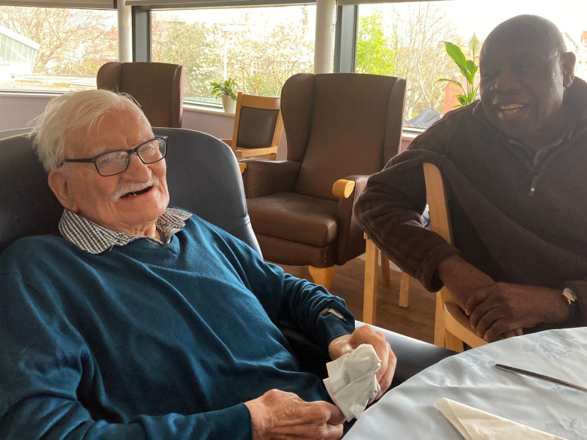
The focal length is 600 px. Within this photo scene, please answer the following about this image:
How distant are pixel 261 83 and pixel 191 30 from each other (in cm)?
96

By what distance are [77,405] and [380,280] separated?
264 centimetres

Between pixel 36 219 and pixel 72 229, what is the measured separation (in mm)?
75

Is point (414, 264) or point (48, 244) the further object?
point (414, 264)

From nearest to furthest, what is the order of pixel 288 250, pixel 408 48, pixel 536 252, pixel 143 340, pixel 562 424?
pixel 562 424, pixel 143 340, pixel 536 252, pixel 288 250, pixel 408 48

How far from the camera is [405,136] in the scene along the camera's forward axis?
3873mm

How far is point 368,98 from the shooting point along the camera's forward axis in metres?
3.14

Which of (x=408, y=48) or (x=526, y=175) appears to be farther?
(x=408, y=48)

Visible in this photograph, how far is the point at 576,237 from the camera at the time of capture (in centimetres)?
148

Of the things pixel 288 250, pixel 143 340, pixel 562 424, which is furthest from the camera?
pixel 288 250

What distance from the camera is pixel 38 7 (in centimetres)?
585

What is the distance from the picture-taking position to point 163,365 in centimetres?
106

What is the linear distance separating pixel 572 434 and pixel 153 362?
67 cm

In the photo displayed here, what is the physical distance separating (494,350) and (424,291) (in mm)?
2376

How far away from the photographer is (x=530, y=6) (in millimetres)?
3451

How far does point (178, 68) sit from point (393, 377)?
11.7 ft

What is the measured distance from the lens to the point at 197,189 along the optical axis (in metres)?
1.44

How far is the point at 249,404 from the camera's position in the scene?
95 cm

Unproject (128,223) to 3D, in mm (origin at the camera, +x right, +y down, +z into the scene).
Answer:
(-327, 7, 1193)

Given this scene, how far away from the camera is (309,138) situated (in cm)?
338

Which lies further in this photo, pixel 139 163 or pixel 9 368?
pixel 139 163

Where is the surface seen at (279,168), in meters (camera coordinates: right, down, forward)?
(-0.08, -0.28, 3.23)

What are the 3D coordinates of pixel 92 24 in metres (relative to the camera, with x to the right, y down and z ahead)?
(-1.98, -1.93, 5.94)
